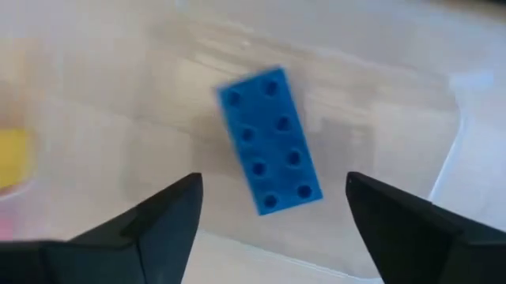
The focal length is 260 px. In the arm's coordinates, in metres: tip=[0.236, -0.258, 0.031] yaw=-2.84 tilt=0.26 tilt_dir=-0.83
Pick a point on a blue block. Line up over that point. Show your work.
Blue block: pixel (269, 141)
Spot straight below the gripper: (276, 179)
Offset right in the picture: about -0.003 m
Offset up in the picture: about 0.018 m
Picture right, in the arm's axes = (cos(yaw), sin(yaw)) = (cos(-2.84), sin(-2.84)) = (-0.955, -0.297)
Picture up, in the arm's axes = (-sin(yaw), cos(yaw)) = (0.297, -0.955)
Move = offset right * picture right + offset up * picture up = -0.003 * (-0.955, -0.297) + 0.018 * (0.297, -0.955) = (0.008, -0.016) m
Target = tip + move = (0.236, -0.258) + (0.008, -0.016) = (0.244, -0.274) m
Length of the move = sqrt(0.008^2 + (-0.016)^2) = 0.018 m
Lined up before the move (within 0.02 m)? 0.018 < 0.02, so yes
